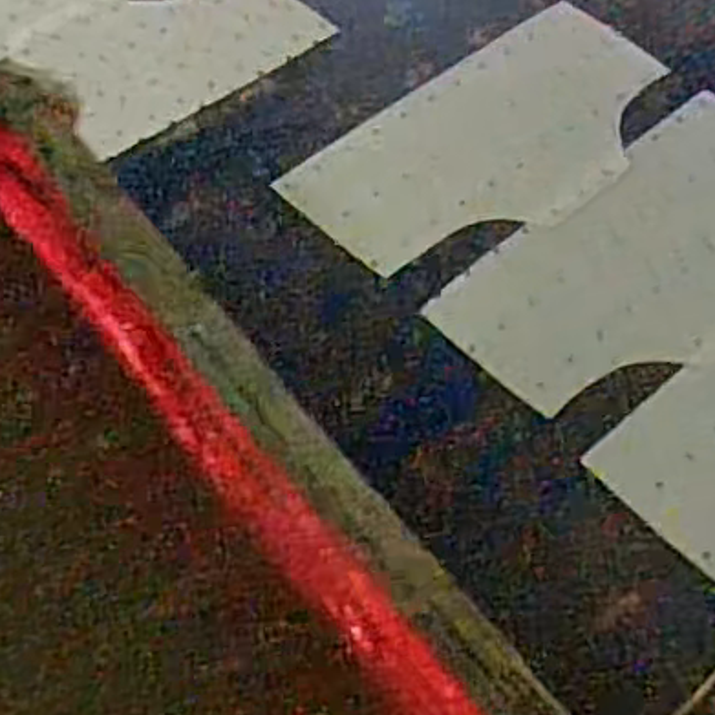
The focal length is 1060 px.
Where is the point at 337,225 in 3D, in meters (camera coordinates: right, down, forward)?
(-0.014, -0.095, 0.760)

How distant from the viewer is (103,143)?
80.0 cm

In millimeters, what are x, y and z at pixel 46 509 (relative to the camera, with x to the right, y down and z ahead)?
(-177, 86, 607)

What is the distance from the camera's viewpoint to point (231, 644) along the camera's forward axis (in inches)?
23.08

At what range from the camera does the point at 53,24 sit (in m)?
0.873

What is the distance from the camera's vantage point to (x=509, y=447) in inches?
26.22

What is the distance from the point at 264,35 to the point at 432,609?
538mm

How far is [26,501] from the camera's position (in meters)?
0.607

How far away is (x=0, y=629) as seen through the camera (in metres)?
0.587

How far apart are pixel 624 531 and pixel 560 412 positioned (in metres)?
0.087

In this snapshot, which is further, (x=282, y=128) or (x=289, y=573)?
(x=282, y=128)

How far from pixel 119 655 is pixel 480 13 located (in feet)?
2.017

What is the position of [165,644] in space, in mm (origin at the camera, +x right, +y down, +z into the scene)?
(-106, 158, 590)

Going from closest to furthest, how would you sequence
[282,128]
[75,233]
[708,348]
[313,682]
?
[313,682] < [75,233] < [708,348] < [282,128]

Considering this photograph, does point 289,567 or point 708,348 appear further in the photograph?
point 708,348

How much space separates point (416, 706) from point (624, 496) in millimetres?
191

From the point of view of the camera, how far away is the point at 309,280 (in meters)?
0.726

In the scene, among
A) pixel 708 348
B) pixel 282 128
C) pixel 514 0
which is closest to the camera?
pixel 708 348

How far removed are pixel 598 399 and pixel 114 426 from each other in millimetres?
305

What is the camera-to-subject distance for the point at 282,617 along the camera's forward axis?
58.3 centimetres

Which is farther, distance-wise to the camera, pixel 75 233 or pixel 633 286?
pixel 633 286

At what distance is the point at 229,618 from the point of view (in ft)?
1.934

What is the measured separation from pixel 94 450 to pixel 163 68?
372mm
